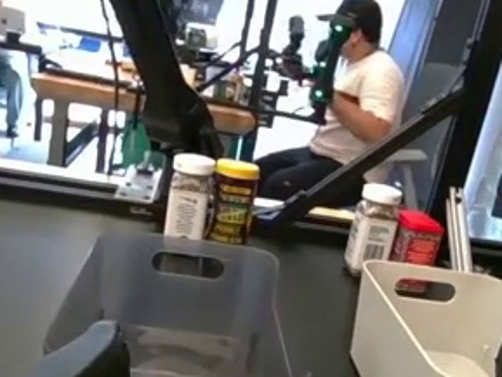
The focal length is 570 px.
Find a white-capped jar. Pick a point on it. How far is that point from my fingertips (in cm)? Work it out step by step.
Where the fingertips would meet: at (312, 352), depth ≈ 11.0 cm
White-capped jar: at (377, 211), depth ≈ 66.2 cm
Ahead = object depth − fingertip depth = 66.2 − 11.0 = 55.2 cm
Right of the fingertips ≈ 12.8 cm
Down from the fingertips ≈ -6.9 cm
Total distance = √(ahead² + right² + down²) = √(55.2² + 12.8² + (-6.9)²) = 57.1 cm
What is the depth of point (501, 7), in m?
0.694
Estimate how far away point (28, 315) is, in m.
0.486
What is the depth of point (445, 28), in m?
2.520
